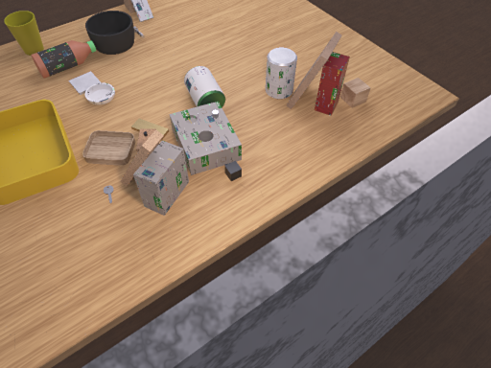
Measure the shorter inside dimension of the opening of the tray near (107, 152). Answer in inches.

3.3 in.

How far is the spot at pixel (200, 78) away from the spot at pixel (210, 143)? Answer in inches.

7.9 in.

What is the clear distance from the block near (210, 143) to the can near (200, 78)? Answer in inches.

0.5 in.

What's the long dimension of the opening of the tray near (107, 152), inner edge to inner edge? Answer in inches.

4.0 in.

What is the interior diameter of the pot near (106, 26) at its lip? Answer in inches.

4.8 in.

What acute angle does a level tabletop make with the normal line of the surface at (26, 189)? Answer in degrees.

0°.

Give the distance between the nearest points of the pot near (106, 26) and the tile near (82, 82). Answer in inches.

3.4 in.

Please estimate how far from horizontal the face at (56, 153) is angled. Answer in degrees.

0°.

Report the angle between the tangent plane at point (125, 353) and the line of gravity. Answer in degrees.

90°.

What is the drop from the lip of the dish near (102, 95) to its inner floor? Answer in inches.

0.6 in.

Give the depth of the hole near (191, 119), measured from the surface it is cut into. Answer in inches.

0.3 in.

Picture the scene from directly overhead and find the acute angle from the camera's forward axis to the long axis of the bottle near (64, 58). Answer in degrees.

52°.

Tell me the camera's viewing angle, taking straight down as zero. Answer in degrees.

37°.

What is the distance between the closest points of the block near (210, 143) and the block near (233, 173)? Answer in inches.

0.7 in.

